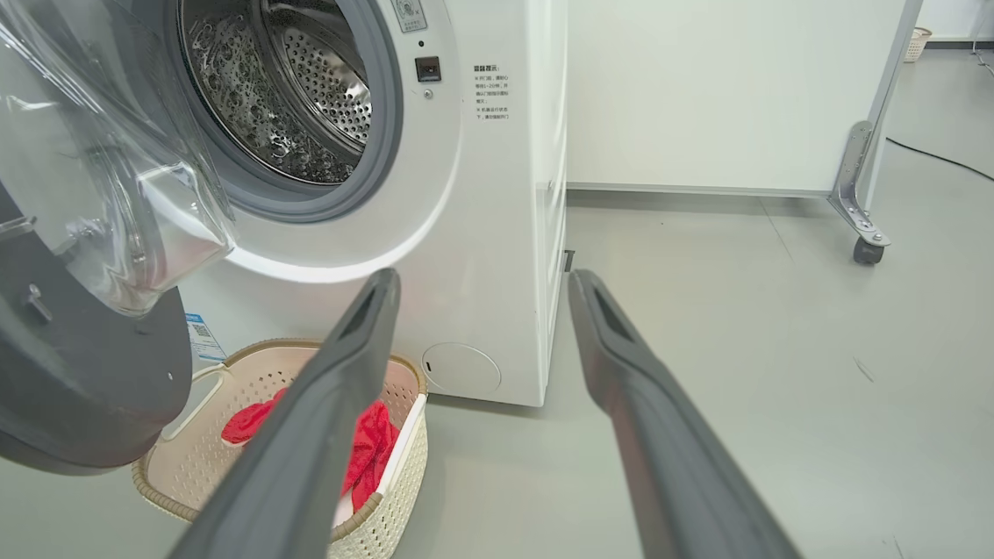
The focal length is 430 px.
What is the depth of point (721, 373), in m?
0.647
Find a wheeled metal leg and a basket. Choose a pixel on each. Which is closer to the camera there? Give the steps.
Wheeled metal leg: at (874, 241), depth ≈ 78.1 cm
Basket: at (180, 472), depth ≈ 46.8 cm
Compare the depths: 46.8 < 78.1
Closer to the camera: basket
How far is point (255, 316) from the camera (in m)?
0.621
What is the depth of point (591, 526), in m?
0.486
